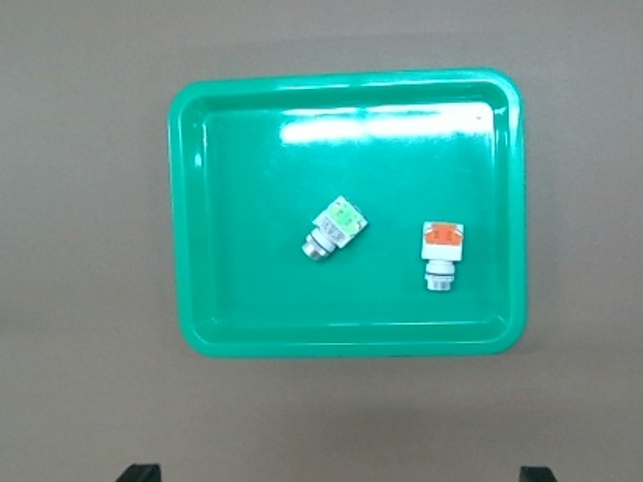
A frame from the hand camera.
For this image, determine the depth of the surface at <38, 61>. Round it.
64 cm
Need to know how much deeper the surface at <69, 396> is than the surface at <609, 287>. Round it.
10 cm
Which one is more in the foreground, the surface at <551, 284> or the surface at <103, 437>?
The surface at <551, 284>
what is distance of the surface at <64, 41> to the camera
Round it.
63 cm
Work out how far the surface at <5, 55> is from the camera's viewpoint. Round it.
65 cm
